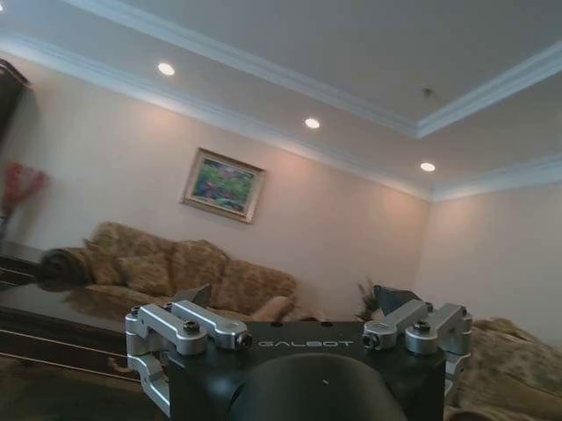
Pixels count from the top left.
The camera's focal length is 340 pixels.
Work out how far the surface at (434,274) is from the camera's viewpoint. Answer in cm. From the lens, the surface at (434,274) is about 413.1 cm away.
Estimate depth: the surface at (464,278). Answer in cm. The surface at (464,278) has a depth from the camera of 364.4 cm.
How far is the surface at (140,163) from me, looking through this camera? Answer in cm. The range from the camera to the surface at (140,163) is 377.1 cm.
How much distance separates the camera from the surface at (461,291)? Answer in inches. The surface at (461,291) lies at roughly 143.3 in from the camera.
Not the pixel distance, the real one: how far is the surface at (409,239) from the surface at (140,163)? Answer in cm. Straight-line distance, the surface at (409,239) to the surface at (140,163): 341.5 cm.
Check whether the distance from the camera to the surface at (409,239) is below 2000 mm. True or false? False.
